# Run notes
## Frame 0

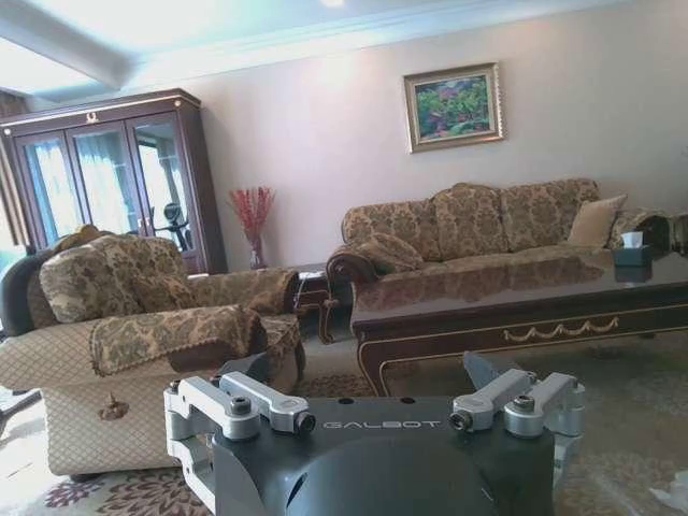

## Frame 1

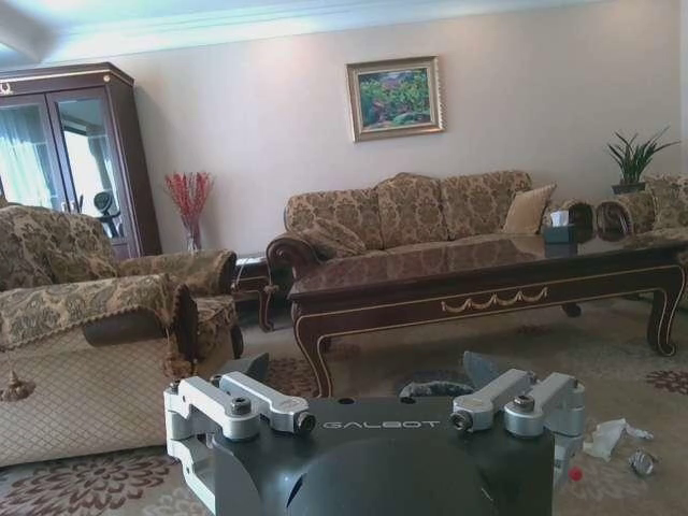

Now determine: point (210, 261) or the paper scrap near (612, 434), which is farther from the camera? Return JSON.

{"estimate": "point (210, 261)"}

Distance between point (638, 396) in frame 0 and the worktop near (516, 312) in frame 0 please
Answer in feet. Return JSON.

{"estimate_ft": 2.3}

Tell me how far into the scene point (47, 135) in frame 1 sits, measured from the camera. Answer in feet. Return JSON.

{"estimate_ft": 10.4}

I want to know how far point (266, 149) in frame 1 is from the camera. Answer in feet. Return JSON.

{"estimate_ft": 12.1}

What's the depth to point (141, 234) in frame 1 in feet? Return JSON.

{"estimate_ft": 11.0}

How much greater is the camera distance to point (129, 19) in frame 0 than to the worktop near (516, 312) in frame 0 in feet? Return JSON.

{"estimate_ft": 4.5}

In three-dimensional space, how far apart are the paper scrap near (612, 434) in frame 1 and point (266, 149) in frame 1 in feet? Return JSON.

{"estimate_ft": 10.6}

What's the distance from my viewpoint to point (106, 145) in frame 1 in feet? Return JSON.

{"estimate_ft": 10.6}

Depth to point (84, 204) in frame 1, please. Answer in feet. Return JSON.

{"estimate_ft": 10.9}

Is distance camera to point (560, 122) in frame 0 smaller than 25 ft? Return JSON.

{"estimate": true}

